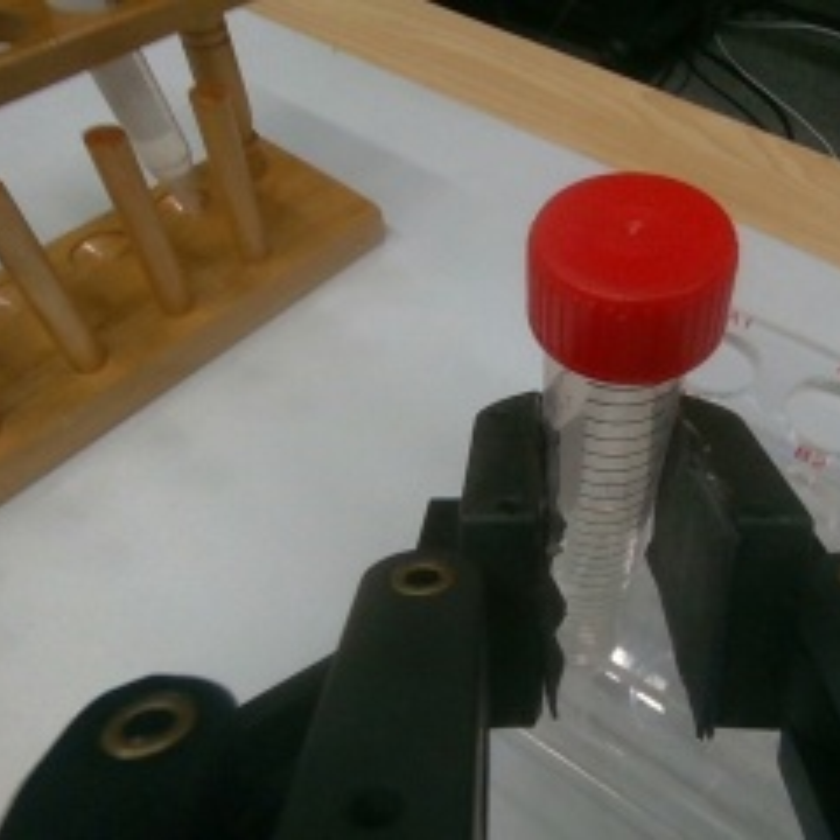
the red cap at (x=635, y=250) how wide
0.6 inches
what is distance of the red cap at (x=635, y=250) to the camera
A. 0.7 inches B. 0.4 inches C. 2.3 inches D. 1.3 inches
C
